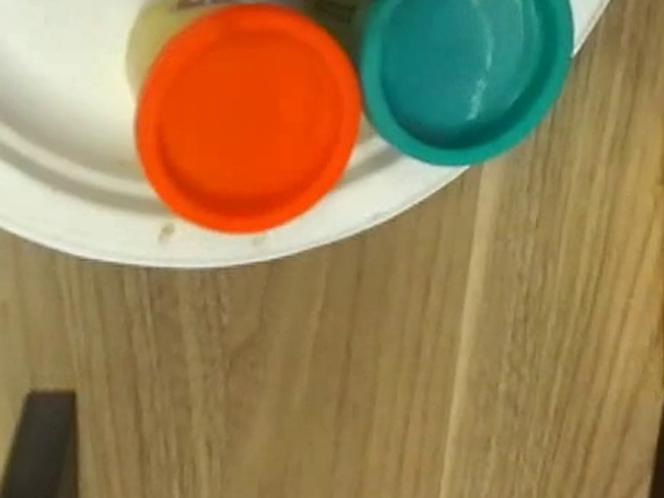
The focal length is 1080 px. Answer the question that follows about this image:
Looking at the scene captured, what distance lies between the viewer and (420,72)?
246 mm

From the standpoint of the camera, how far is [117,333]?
1.019 ft

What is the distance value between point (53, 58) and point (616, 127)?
0.169 metres

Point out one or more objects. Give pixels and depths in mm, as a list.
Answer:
- teal-lidded tub (468, 50): 248 mm
- orange lid (246, 120): 235 mm

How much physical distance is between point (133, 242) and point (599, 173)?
0.149 m

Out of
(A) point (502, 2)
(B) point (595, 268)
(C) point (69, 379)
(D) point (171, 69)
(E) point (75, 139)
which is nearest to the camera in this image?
(D) point (171, 69)

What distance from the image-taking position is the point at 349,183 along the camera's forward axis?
293 mm

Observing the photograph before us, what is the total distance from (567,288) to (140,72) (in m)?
0.168

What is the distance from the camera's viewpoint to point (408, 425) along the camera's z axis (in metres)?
0.364

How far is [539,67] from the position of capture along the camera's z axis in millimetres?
256

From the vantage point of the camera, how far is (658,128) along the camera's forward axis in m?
0.345

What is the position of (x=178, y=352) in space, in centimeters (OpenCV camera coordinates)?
(-4.6, 3.1, 32.1)

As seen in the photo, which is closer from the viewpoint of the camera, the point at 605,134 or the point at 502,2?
the point at 502,2

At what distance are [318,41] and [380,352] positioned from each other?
0.140 meters

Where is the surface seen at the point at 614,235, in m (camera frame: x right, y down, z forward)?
(0.087, -0.004, 0.357)

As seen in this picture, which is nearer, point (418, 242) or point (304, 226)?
point (304, 226)

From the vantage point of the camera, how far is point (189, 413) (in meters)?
0.331

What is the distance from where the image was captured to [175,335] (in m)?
0.317
